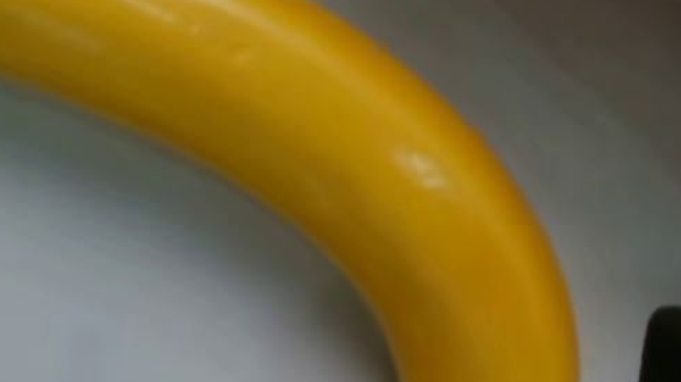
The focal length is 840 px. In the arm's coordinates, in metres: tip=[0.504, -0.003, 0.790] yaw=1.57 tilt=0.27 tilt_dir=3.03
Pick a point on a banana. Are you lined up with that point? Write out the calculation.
Banana: at (267, 99)
Spot straight below the gripper: (293, 230)
Offset right in the image ≈ -0.005 m
Offset up in the image ≈ 0.028 m
Image right, in the arm's axes = (cos(yaw), sin(yaw)) = (cos(1.57), sin(1.57)) = (0.001, 1.000)
Image up, in the arm's axes = (-sin(yaw), cos(yaw)) = (-1.000, 0.001)
Move = offset right × image right + offset up × image up = -0.005 × (0.001, 1.000) + 0.028 × (-1.000, 0.001) = (-0.028, -0.005) m
Target = tip + move = (0.504, -0.003) + (-0.028, -0.005) = (0.476, -0.008) m
Length of the move = √((-0.028)² + (-0.005)²) = 0.028 m
Lined up (within 0.02 m)? 0.028 ≥ 0.02, so no
